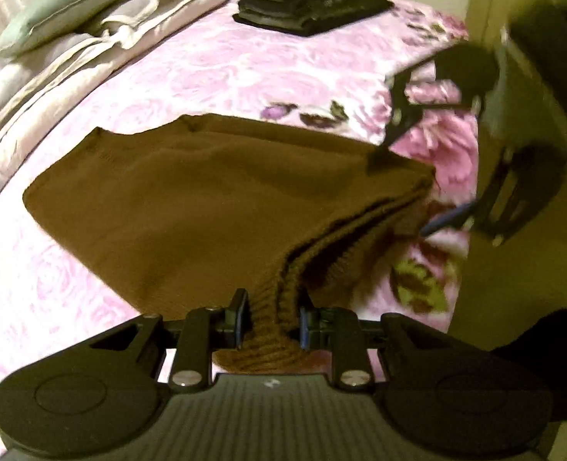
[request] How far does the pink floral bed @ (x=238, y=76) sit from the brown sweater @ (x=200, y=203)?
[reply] 0.278 m
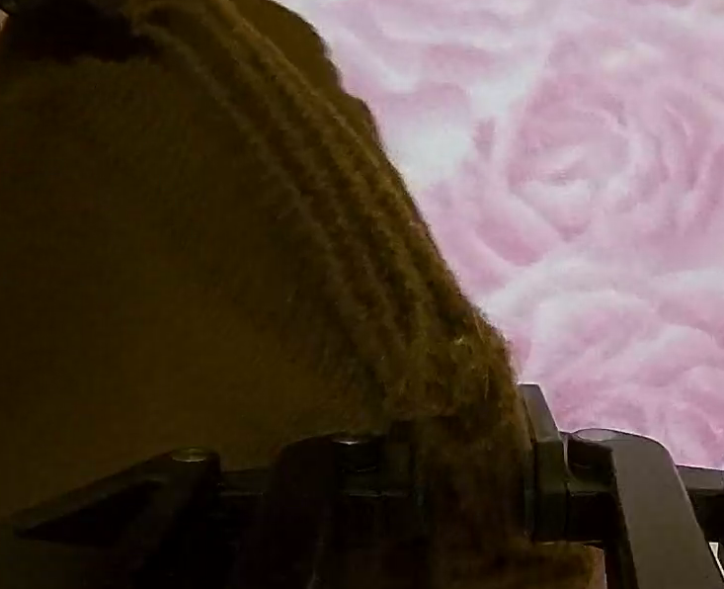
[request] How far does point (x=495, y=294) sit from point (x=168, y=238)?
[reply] 0.094 m
